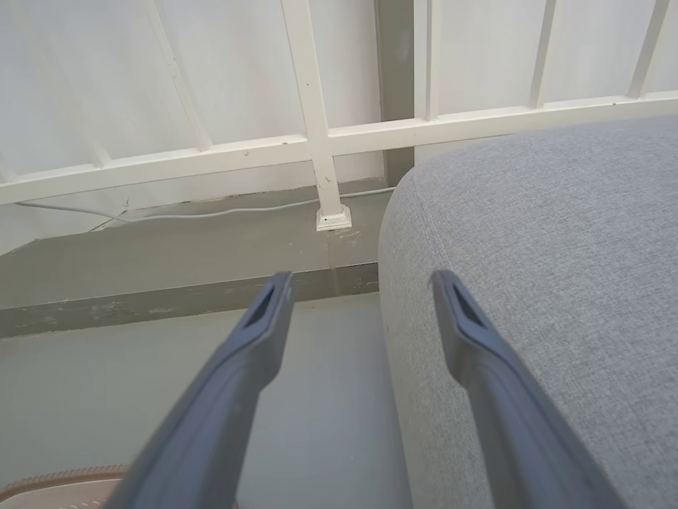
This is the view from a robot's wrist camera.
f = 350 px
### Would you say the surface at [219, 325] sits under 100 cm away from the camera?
yes

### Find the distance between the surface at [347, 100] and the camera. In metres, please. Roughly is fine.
It's 0.80 m away.

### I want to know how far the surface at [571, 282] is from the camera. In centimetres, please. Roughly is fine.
Roughly 17 cm from the viewpoint.

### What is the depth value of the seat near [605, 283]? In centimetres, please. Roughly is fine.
About 17 cm from the camera.

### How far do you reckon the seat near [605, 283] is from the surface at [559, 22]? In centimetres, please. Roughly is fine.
Straight line: 54 cm.

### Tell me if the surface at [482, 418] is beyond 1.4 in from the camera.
yes

